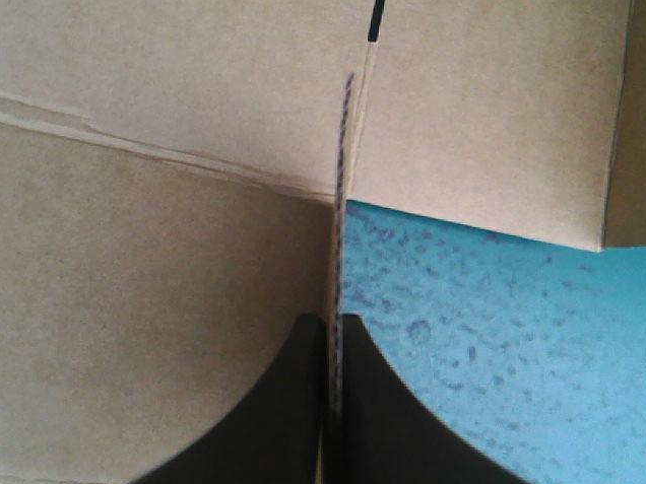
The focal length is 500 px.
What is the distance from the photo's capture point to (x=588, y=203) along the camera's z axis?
221 mm

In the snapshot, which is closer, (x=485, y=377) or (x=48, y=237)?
(x=48, y=237)

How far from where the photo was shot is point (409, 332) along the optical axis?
0.652 ft

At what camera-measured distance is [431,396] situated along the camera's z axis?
20.0 cm

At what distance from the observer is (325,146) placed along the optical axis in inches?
7.48

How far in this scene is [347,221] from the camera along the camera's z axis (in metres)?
0.194

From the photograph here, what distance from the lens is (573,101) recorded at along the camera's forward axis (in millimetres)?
220

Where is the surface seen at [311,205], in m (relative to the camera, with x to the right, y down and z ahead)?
(-0.004, -0.014, 0.188)

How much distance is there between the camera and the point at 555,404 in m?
0.216

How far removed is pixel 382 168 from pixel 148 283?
96 mm

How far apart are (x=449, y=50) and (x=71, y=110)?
145mm

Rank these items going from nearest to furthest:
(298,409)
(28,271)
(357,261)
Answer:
(298,409), (28,271), (357,261)

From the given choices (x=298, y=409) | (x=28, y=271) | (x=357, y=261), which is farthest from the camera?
(x=357, y=261)

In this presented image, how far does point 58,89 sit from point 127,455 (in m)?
0.123

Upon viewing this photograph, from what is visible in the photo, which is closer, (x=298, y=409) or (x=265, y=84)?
(x=298, y=409)

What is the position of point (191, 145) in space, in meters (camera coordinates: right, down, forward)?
(-0.047, -0.034, 0.176)

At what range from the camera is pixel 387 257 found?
0.649 ft

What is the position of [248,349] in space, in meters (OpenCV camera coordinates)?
(-0.027, 0.038, 0.181)

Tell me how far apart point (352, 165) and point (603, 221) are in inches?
4.65

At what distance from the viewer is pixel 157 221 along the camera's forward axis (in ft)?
0.568

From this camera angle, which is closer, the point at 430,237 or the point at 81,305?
the point at 81,305

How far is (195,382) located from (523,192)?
150 mm

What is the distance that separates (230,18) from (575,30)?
0.152 metres
